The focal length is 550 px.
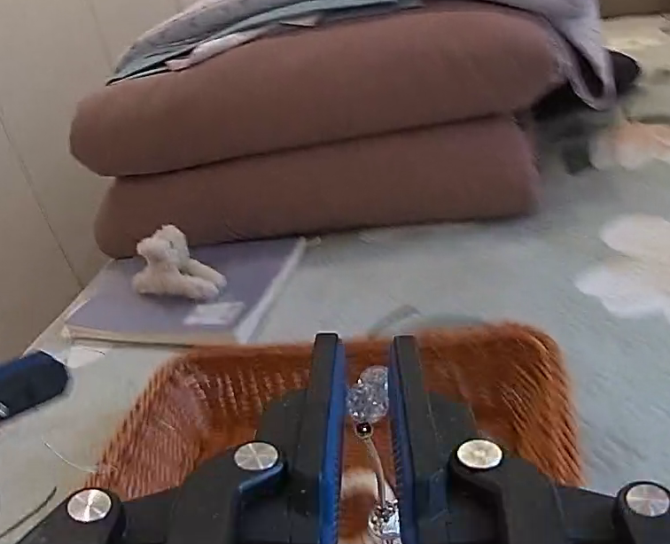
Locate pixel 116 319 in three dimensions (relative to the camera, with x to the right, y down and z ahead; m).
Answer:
(-0.251, 0.059, 0.591)

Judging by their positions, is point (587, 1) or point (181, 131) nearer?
point (587, 1)

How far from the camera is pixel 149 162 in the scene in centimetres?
66.9

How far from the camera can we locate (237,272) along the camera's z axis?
0.609 m

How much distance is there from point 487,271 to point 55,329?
53.8cm

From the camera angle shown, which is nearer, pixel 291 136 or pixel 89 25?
pixel 291 136

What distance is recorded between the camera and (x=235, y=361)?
0.400 m

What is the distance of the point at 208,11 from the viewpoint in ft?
2.218

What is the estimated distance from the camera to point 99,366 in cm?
54.4

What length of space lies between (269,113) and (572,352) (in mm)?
407

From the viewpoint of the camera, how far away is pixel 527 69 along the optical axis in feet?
1.669

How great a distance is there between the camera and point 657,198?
520 millimetres

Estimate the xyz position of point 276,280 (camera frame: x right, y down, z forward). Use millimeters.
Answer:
(-62, 9, 579)

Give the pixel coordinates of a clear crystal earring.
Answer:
[372, 393]

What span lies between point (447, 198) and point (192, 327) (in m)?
0.301

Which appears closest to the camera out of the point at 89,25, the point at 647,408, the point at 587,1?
the point at 647,408

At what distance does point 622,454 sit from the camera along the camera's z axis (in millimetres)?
294

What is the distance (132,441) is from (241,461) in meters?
0.306
